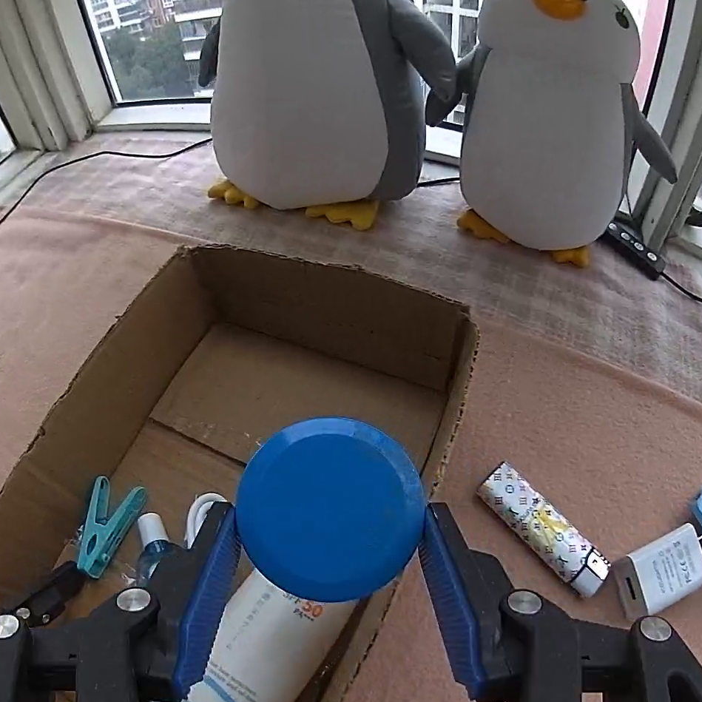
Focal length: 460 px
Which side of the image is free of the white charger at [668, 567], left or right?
Left.
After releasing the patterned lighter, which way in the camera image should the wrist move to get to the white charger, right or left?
Right.
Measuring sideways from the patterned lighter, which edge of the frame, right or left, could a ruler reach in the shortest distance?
Right.
